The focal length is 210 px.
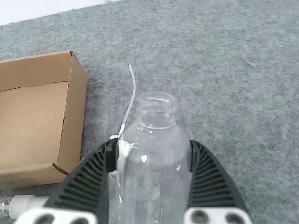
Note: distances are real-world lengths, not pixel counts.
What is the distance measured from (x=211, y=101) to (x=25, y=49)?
33.9 centimetres

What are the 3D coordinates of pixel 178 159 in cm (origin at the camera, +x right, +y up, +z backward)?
(1.5, -2.8, -12.8)

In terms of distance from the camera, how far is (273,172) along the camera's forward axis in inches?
8.46

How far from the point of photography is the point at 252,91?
0.888 feet

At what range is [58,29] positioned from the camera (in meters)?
0.401

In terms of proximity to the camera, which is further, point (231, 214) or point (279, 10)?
point (279, 10)

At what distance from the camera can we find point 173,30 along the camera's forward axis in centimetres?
35.8

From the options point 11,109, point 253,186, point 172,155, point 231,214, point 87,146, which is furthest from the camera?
point 11,109

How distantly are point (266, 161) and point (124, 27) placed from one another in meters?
0.311

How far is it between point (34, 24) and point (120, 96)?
0.277 meters

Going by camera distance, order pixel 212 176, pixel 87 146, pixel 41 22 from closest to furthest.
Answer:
pixel 212 176, pixel 87 146, pixel 41 22

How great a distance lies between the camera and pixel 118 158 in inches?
5.06

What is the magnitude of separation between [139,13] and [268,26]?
22.6 centimetres

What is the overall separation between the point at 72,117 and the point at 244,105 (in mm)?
207

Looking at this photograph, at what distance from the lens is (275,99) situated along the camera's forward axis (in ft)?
0.856

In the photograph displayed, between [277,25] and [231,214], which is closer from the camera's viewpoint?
[231,214]

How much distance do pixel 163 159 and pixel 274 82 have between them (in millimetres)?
221

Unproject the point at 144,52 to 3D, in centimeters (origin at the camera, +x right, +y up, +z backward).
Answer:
(-1.5, 9.7, -33.8)

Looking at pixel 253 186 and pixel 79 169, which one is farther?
pixel 253 186

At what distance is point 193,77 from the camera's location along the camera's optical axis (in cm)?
29.6

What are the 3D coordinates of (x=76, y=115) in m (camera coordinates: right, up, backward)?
(-0.093, -0.003, -0.254)

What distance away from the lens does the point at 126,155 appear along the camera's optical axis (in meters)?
0.130

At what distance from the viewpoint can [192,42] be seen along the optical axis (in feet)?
1.100
